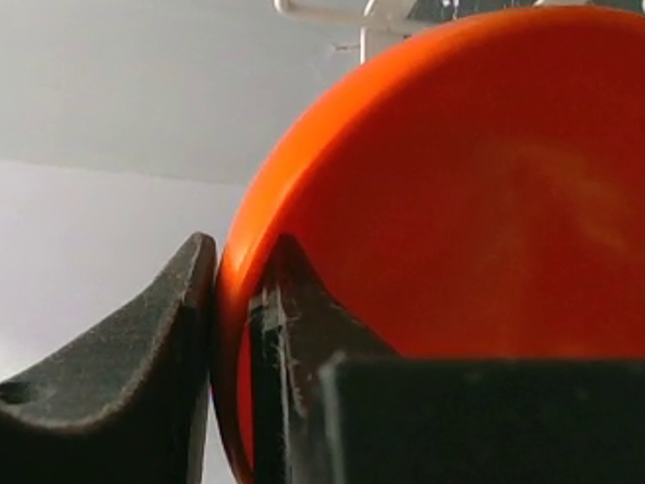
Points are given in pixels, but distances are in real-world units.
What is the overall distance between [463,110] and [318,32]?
58.3 cm

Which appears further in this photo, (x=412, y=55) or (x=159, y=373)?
(x=412, y=55)

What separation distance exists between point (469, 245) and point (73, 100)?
2.513 feet

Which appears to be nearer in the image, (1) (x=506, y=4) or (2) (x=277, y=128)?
(1) (x=506, y=4)

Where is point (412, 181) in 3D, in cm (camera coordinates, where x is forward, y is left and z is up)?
(16.6, -1.9, 1.3)

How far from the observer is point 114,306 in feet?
3.264

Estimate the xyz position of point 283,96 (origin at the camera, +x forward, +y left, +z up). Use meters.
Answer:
(0.832, 0.043, 0.159)

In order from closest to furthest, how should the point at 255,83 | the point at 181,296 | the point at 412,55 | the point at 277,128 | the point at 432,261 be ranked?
the point at 181,296 → the point at 412,55 → the point at 432,261 → the point at 255,83 → the point at 277,128

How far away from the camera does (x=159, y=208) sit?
3.415 feet

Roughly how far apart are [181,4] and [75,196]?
42.5 cm

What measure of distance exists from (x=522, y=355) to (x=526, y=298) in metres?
0.013

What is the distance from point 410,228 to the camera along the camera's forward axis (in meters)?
0.173

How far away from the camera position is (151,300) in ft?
0.344

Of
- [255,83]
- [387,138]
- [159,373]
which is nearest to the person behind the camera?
[159,373]

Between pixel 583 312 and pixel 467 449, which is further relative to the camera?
pixel 583 312

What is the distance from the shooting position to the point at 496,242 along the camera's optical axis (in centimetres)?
18.2

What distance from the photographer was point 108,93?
2.756ft

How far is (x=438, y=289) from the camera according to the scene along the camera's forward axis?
0.182 meters

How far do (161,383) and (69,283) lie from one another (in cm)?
96.6

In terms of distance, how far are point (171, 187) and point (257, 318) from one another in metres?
0.963

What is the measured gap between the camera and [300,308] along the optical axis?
10.2 centimetres

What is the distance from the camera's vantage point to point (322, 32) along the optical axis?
2.339 feet

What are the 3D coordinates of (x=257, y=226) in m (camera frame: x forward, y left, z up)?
(0.122, 0.010, 0.003)
